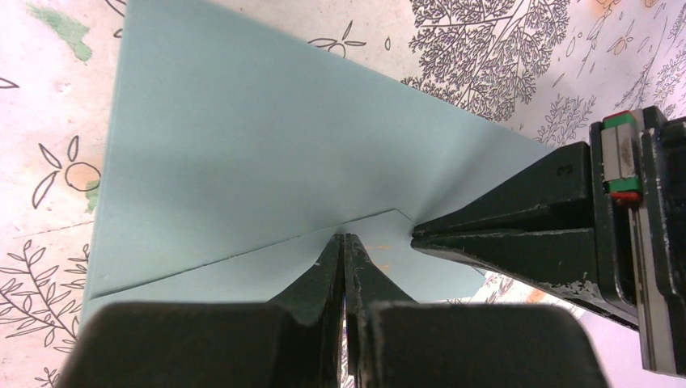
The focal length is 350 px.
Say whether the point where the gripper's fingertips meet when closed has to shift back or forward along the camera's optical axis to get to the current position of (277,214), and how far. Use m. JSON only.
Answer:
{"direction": "back", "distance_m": 0.018}

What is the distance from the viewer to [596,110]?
20.4 centimetres

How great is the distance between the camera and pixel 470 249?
0.456ft

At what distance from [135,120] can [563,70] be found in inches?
7.29

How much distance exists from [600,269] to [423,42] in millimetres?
92

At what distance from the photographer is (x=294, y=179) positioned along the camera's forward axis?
4.99 inches

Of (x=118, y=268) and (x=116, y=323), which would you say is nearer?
(x=116, y=323)

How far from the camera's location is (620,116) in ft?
0.37

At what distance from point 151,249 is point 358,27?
9.8 centimetres

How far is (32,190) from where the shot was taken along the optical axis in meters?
0.09

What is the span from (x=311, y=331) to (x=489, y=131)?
0.495 ft

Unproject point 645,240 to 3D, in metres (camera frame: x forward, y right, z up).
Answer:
(0.099, 0.085, -0.012)

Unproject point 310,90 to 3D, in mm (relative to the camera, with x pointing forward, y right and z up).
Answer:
(112, -12, 35)

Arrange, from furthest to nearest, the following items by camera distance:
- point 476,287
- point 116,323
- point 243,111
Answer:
point 476,287, point 243,111, point 116,323

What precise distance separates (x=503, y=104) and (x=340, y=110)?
0.281 ft

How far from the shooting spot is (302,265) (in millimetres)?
151

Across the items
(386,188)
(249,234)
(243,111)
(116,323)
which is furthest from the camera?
(386,188)

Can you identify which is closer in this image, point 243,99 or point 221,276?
point 243,99

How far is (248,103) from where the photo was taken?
0.10m

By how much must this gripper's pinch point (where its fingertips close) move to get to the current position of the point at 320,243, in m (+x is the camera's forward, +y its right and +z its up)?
(0.000, -0.010, -0.001)

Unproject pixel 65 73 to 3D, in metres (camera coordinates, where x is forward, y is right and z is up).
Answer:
(0.080, -0.065, 0.029)

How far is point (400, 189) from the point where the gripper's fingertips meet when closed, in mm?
34

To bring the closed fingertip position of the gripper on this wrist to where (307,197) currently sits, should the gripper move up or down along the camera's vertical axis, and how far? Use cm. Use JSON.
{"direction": "up", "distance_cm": 1.8}

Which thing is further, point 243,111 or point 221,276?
point 221,276

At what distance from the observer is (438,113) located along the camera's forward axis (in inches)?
5.69

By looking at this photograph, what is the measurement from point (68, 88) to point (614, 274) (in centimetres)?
15.0

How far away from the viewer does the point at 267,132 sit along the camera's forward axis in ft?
0.37
